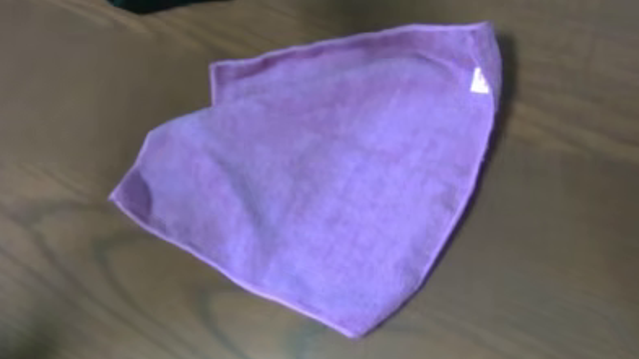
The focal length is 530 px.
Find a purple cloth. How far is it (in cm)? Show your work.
Position in the image: (304, 182)
Endpoints: (240, 283), (390, 30)
Span in pixels = √((390 - 240)² + (283 - 30)²) = 294 px
Actual span ≈ 25.6 cm
Depth = focal length · actual span / span in pixels = 530 · 25.6 / 294 = 46.1 cm
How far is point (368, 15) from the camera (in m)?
0.505
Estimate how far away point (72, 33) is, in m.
0.565
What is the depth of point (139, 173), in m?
0.489
